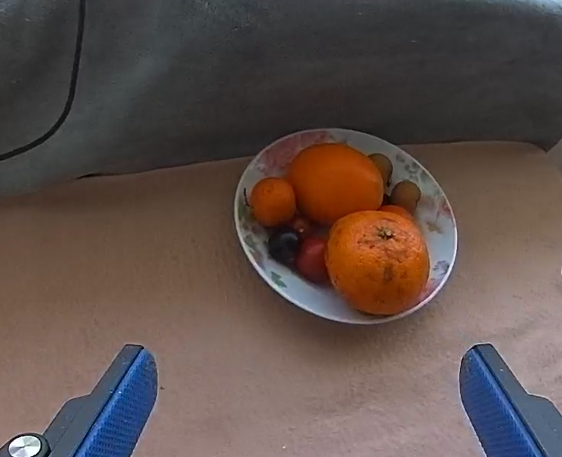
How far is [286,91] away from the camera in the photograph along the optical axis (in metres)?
0.330

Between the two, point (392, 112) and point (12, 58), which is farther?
point (392, 112)

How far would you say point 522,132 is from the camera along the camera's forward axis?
1.468 ft

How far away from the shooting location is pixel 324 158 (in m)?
0.342

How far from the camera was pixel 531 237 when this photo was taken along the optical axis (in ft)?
1.326

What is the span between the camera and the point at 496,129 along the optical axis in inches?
17.13

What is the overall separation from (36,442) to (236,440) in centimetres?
22.8

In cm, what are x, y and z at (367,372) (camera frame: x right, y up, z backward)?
(6.0, -10.2, -31.6)

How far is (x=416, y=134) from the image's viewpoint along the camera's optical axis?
0.420 metres

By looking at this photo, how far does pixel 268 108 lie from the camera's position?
1.118 ft

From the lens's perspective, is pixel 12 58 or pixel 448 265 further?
pixel 448 265

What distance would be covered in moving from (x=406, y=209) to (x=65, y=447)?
0.331 m

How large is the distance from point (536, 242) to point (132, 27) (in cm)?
39.3

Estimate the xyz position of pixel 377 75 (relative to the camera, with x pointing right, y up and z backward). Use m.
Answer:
(0.074, 0.118, -0.343)

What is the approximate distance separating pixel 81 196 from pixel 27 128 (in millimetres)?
77

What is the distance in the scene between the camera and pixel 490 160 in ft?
1.464

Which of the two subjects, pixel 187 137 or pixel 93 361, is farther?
pixel 187 137
